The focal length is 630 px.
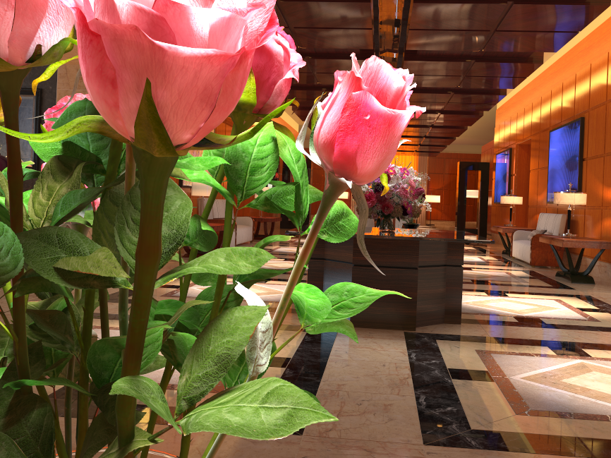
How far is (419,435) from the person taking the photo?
2713 millimetres

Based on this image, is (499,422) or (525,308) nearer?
(499,422)

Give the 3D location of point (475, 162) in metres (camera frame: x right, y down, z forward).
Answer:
(5.61, -2.19, 20.43)

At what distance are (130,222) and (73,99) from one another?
0.27 metres

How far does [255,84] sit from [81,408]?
0.68ft

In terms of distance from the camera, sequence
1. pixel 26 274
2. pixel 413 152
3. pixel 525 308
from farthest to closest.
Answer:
pixel 413 152
pixel 525 308
pixel 26 274

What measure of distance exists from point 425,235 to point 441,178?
90.7 ft

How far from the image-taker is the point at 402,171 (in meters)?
5.45

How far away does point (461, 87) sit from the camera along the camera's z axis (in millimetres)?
11772

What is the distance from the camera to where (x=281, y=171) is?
2205cm

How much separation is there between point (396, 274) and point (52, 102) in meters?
7.17

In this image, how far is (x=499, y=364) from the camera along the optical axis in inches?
157

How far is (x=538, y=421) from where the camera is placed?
294 centimetres

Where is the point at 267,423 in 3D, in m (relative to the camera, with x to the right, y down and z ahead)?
(-0.01, 0.07, 0.22)

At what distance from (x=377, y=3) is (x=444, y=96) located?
367 centimetres

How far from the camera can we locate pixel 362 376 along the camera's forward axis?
3.60 metres

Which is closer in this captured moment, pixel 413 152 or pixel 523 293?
pixel 523 293

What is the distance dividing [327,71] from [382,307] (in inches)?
271

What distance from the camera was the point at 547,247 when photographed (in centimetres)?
1056

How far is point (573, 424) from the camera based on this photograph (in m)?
2.92

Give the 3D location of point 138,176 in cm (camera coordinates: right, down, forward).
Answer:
(-9, -3, 35)

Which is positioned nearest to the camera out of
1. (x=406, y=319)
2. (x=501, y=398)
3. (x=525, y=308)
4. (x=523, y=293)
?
(x=501, y=398)
